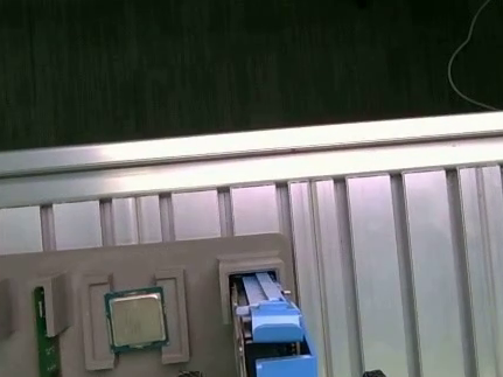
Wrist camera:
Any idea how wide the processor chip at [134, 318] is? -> Edge to edge, the processor chip at [134, 318] spans 3.4 centimetres.
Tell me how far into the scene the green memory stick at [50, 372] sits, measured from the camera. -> The camera's distance to the green memory stick at [50, 372] comes out to 27.9 centimetres.
